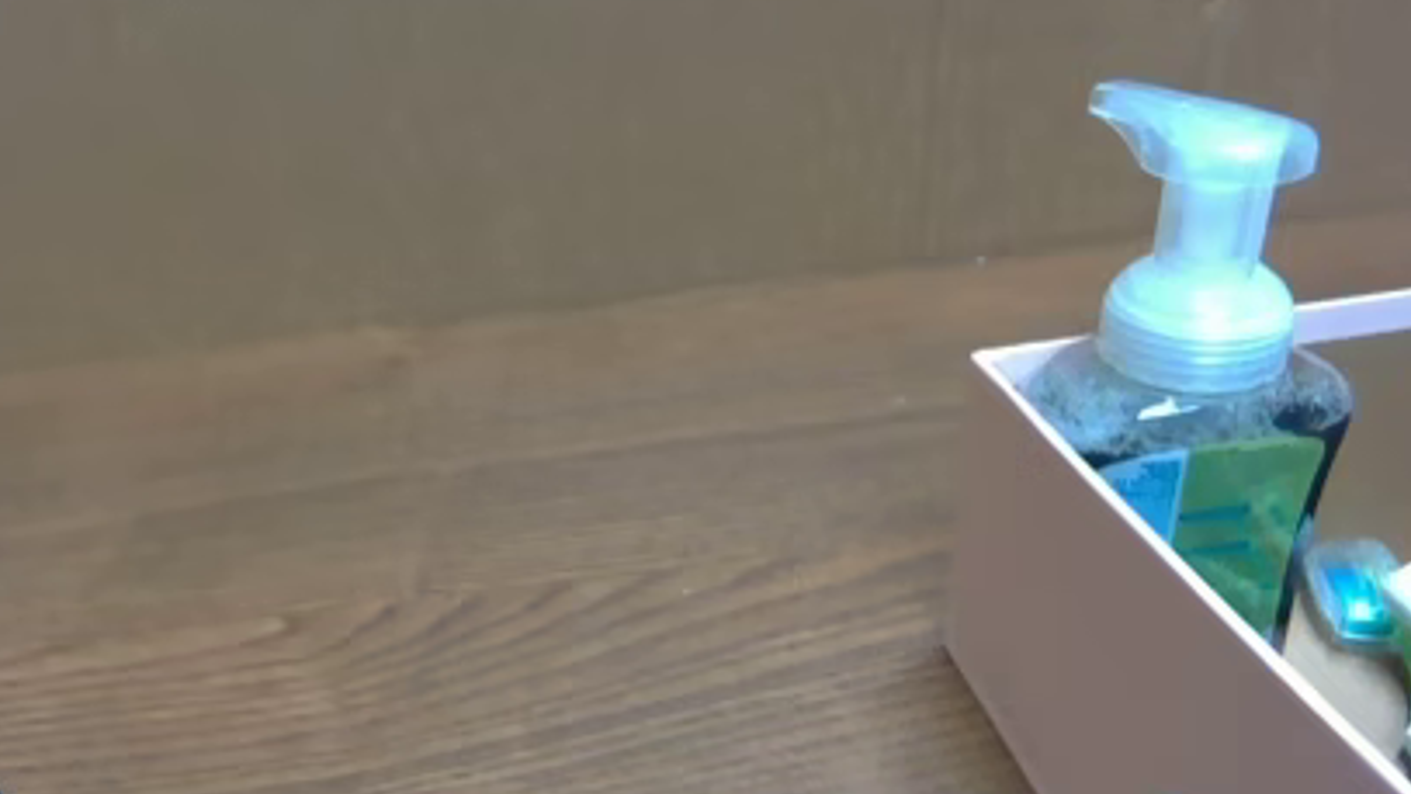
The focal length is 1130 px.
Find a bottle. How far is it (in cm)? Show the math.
Pixel: (1190, 403)
Edge pixels: (1095, 336), (1349, 393)
Size in pixels = √((1349 - 1095)² + (393 - 336)²) = 260 px
Physical size ≈ 6.4 cm
Depth = focal length · physical size / size in pixels = 1130 · 6.4 / 260 = 27.8 cm
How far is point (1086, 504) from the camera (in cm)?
24.9
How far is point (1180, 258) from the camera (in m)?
0.26
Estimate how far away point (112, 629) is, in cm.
40.3
